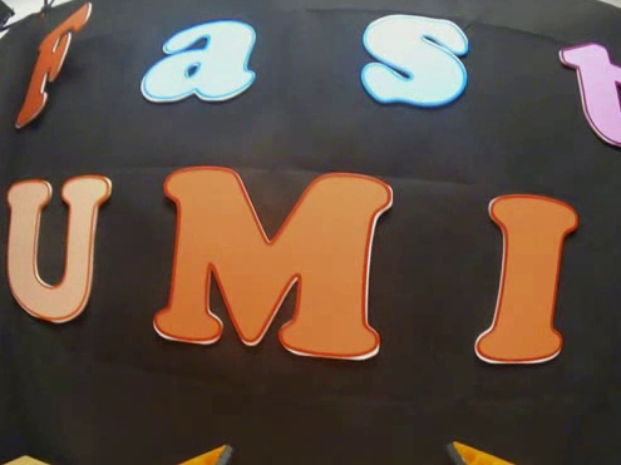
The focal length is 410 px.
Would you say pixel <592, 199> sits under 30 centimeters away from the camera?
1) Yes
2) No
2) No

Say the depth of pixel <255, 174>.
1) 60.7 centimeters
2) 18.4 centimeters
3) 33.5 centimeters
1) 60.7 centimeters

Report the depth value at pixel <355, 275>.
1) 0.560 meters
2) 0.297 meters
1) 0.560 meters

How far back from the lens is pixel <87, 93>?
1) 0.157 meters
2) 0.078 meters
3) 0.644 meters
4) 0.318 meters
3) 0.644 meters

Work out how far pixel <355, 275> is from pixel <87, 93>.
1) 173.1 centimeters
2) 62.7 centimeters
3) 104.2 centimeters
2) 62.7 centimeters

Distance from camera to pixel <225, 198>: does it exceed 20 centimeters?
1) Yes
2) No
1) Yes

